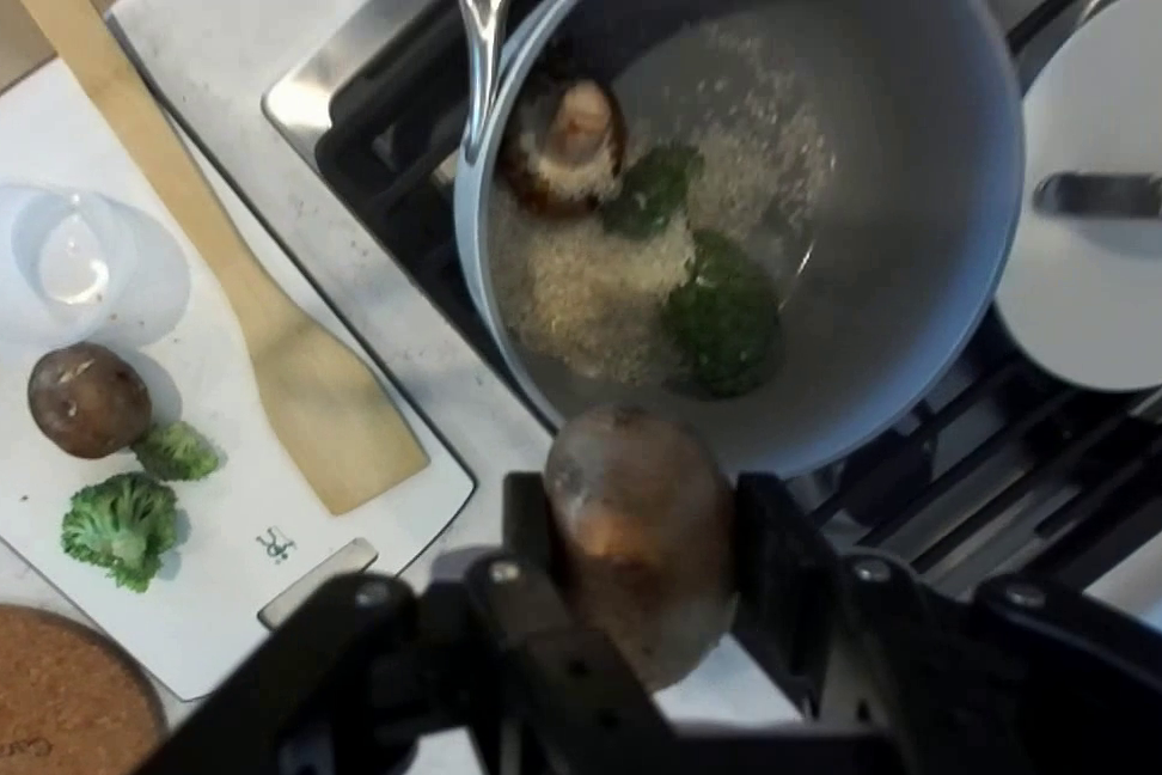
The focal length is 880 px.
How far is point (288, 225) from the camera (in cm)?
43.8
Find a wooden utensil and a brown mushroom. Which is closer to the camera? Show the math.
Wooden utensil: at (334, 416), depth ≈ 45.8 cm
Brown mushroom: at (90, 398), depth ≈ 39.3 cm
Depths: 39.3 < 45.8
Answer: brown mushroom
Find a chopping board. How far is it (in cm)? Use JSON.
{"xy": [260, 530], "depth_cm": 48.3}
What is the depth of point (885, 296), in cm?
38.7
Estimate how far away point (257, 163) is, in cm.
42.5
